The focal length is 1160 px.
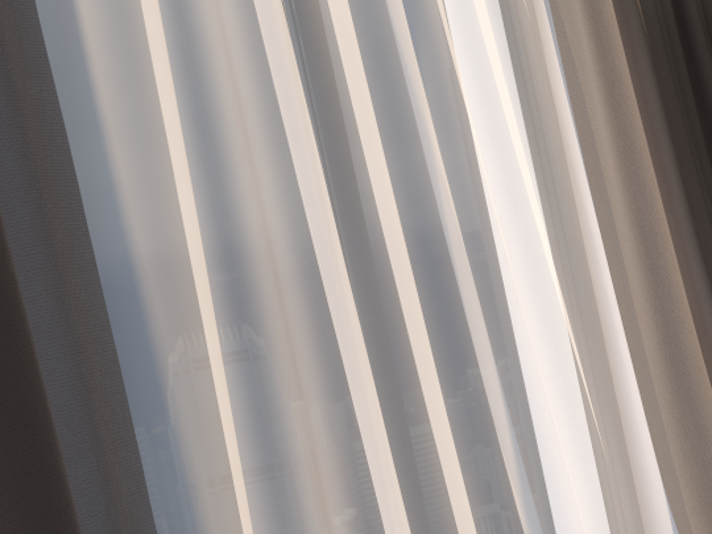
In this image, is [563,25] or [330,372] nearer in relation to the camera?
[330,372]

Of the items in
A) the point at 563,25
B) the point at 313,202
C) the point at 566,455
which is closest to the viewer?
the point at 313,202

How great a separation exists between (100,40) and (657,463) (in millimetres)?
1750

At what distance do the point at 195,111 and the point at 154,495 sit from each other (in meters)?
0.62

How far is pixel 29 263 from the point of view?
158 centimetres

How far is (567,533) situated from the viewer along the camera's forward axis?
2.49 metres

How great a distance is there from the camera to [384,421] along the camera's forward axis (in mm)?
2186

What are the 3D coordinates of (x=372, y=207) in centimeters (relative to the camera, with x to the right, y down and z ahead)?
(3, -11, 216)

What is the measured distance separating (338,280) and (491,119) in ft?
2.31

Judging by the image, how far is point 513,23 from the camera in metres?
2.68

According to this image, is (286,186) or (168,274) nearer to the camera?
(168,274)

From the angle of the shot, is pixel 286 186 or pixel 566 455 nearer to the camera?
pixel 286 186

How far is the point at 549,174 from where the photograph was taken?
2710 millimetres

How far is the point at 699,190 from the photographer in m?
3.06

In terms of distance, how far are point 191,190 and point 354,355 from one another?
1.32ft

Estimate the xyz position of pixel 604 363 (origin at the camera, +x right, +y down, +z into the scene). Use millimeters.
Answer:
(594, 234, 2755)

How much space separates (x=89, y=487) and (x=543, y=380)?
4.09ft

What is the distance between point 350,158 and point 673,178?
1122mm

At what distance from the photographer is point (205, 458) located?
1806mm

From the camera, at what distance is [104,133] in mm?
1820

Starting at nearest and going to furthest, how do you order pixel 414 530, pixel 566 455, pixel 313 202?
1. pixel 313 202
2. pixel 414 530
3. pixel 566 455

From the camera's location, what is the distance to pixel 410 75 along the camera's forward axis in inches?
90.7

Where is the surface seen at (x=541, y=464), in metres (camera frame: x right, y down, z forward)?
(0.39, 0.43, 2.48)
